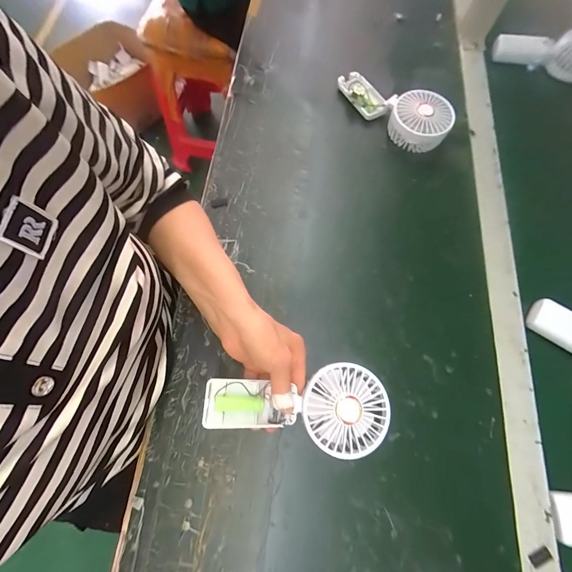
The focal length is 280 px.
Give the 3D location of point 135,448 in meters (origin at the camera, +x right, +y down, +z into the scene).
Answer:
(-0.172, 0.185, 0.321)

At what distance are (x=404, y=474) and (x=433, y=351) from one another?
138 mm

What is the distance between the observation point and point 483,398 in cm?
32.6

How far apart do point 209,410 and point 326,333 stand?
15.6cm

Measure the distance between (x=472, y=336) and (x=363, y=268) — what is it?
15.4cm

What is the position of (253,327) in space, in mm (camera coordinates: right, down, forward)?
(-30, 38, 260)

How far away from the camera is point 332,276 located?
364 millimetres

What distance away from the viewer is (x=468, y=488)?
291 millimetres

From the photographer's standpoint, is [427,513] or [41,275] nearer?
[41,275]

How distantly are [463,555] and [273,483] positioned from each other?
0.197 m

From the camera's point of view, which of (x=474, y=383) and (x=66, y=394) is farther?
(x=474, y=383)

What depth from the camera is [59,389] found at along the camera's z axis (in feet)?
0.615

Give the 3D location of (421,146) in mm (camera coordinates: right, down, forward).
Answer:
(204, -211, 424)

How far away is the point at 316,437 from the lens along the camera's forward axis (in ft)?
0.880

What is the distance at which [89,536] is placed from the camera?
97.6cm

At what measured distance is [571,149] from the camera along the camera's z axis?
1.714ft

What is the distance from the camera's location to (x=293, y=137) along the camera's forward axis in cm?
44.3

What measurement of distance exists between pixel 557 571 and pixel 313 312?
1.157 ft

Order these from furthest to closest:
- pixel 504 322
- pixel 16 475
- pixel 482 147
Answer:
pixel 482 147 > pixel 504 322 > pixel 16 475

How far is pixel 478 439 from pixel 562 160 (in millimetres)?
563

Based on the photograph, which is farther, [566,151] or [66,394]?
[566,151]

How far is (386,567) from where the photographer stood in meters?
0.277

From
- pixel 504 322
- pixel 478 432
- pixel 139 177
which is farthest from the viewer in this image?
pixel 504 322
